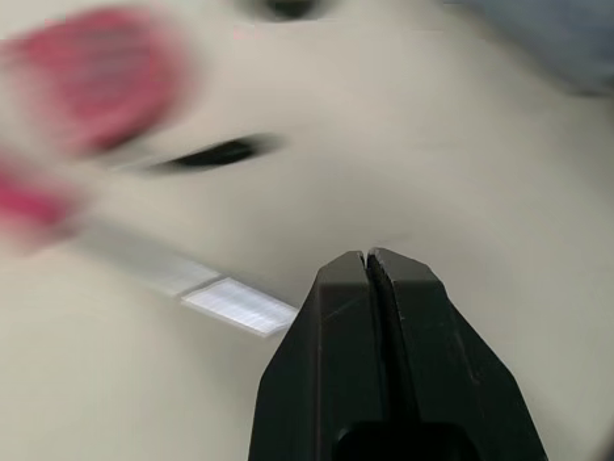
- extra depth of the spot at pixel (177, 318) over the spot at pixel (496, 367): 4.6 in
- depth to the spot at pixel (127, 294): 7.2 in
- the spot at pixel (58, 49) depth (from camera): 8.6 in
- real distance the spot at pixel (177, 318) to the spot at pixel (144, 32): 5.0 in
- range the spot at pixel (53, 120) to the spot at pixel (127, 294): 3.1 in
